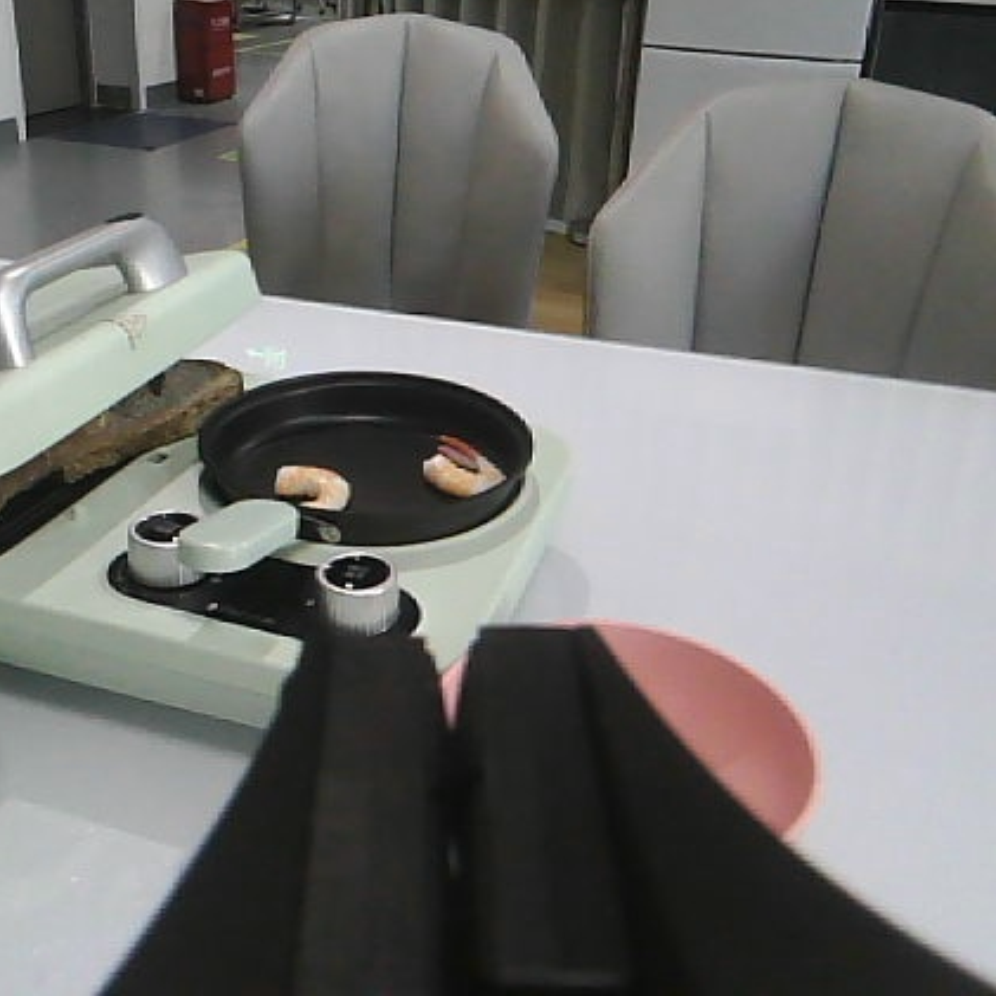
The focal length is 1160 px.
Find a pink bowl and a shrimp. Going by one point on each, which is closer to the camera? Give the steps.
Pink bowl: pixel (718, 706), depth: about 44.4 cm
Shrimp: pixel (322, 488), depth: about 55.0 cm
Depths: 44.4 < 55.0
Answer: pink bowl
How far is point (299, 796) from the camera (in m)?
0.084
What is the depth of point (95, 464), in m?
0.565
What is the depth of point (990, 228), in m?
1.191
